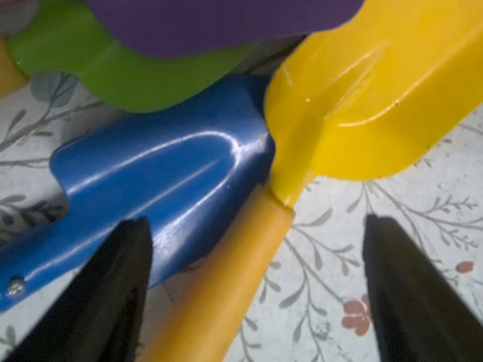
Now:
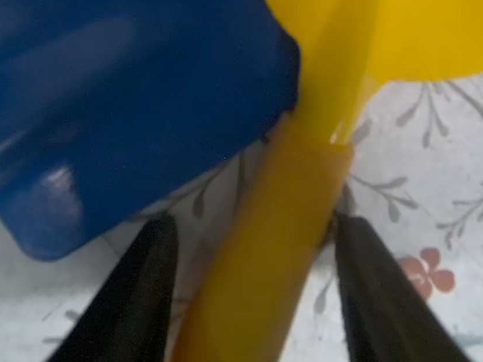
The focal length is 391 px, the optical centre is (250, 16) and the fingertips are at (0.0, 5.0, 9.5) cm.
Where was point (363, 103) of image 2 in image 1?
[305, 185]
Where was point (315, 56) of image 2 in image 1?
[283, 152]
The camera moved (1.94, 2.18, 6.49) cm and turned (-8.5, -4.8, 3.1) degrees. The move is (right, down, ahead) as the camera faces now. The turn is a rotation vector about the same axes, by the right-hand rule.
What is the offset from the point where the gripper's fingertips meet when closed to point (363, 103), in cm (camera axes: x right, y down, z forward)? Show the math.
Match in image 1: (305, 185)
Lens distortion: small, but non-square pixels can throw off triangulation
Depth by eye ≈ 8.1 cm
Right of the camera = (x − centre x) × depth / focal length = (363 − 250) × 8.1 / 391 = 2.3 cm
Down from the camera = (y − centre y) × depth / focal length = (103 − 16) × 8.1 / 391 = 1.8 cm
From the fingertips = (right, down, depth) − fingertips = (2.3, 1.8, 8.1) − (0.0, 5.0, 9.5) = (2.3, -3.2, -1.4) cm
Is that point where the fingertips would close? no
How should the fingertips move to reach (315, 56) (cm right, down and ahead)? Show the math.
Match in image 1: (283, 152)
Lens distortion: small, but non-square pixels can throw off triangulation
Depth by eye ≈ 7.6 cm
Right of the camera = (x − centre x) × depth / focal length = (315 − 250) × 7.6 / 391 = 1.3 cm
Down from the camera = (y − centre y) × depth / focal length = (56 − 16) × 7.6 / 391 = 0.8 cm
From the fingertips = (right, down, depth) − fingertips = (1.3, 0.8, 7.6) − (0.0, 5.0, 9.5) = (1.3, -4.2, -1.9) cm
Is that point where the fingertips would close? no
